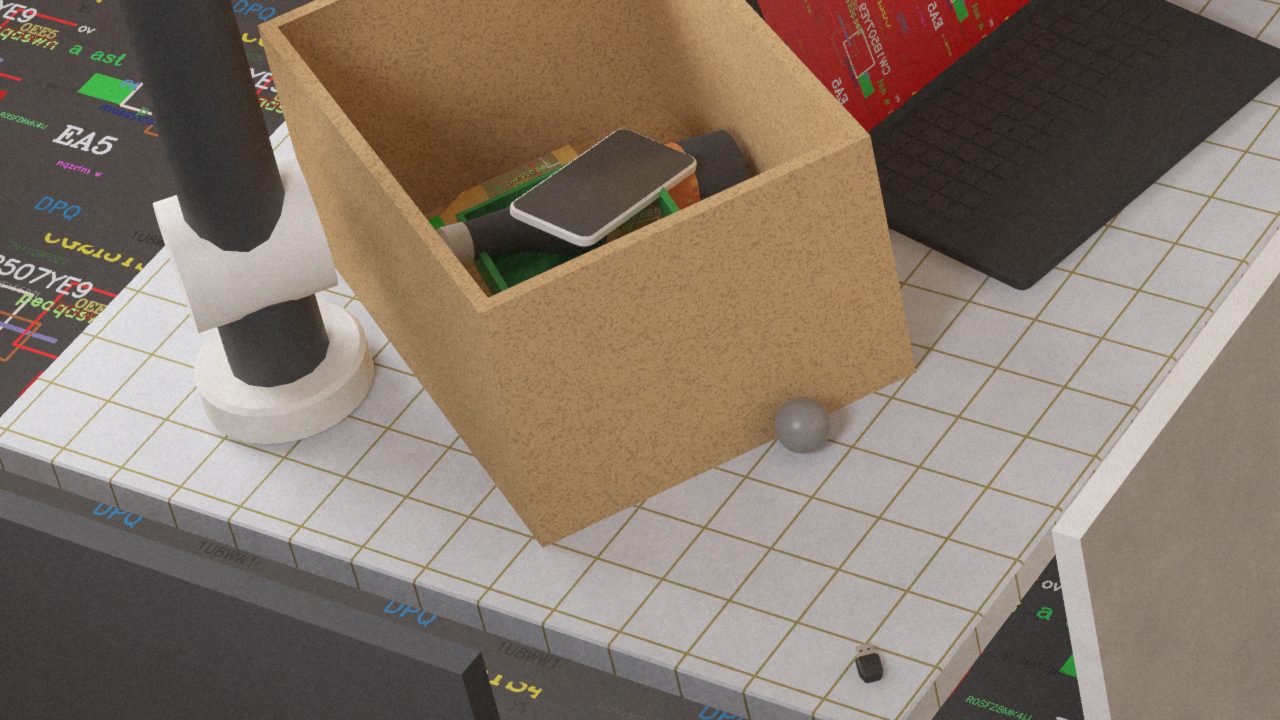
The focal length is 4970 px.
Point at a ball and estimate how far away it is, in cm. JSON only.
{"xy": [802, 425], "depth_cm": 347.5}
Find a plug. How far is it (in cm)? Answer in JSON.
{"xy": [868, 663], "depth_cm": 332.3}
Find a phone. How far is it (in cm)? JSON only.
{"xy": [603, 187], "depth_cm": 357.1}
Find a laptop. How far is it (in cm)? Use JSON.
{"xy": [1022, 110], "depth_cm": 372.5}
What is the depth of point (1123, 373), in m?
3.505
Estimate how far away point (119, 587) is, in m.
2.942
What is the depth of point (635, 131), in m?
3.807
